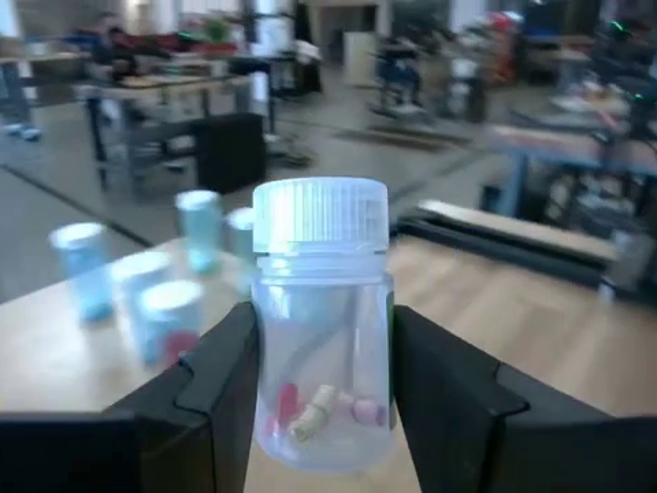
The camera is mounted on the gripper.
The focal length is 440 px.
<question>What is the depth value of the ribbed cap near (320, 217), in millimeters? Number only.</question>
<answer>98</answer>
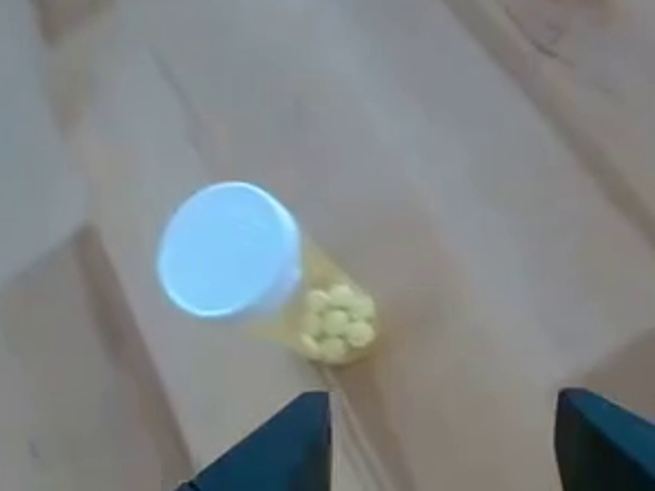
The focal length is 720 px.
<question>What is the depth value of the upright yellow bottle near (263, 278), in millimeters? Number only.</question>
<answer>128</answer>
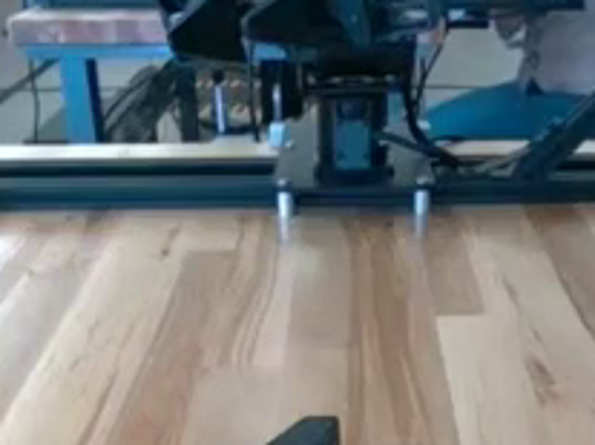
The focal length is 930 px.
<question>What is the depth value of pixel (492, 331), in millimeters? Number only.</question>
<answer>540</answer>
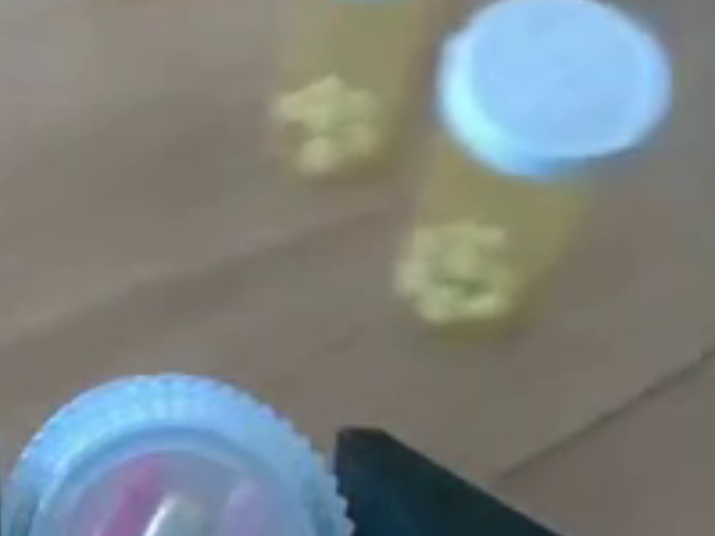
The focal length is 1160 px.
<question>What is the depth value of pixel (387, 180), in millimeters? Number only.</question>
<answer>223</answer>
